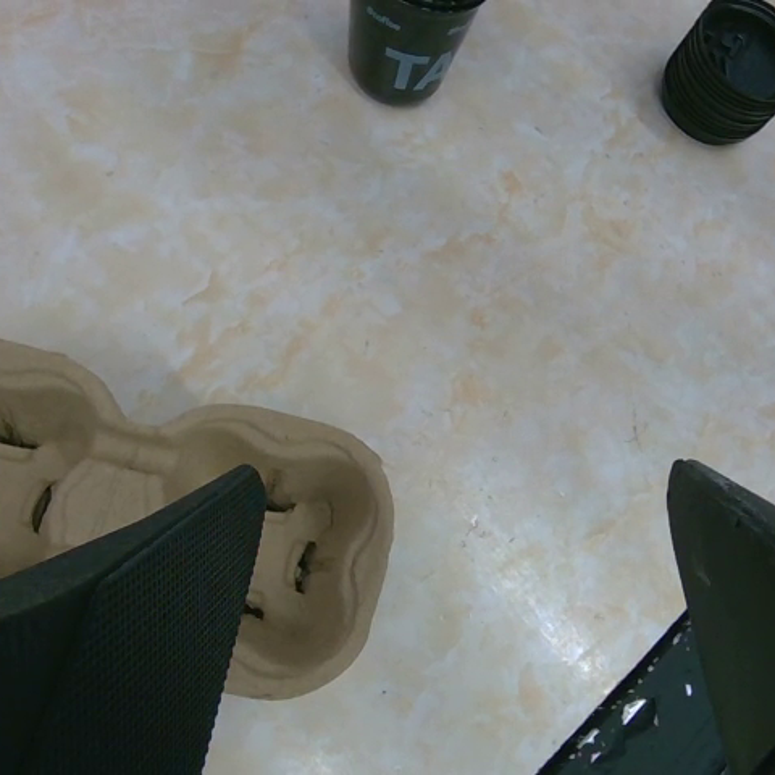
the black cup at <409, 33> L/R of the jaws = left
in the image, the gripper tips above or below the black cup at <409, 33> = below
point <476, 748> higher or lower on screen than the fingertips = lower
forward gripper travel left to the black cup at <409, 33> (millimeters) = 343
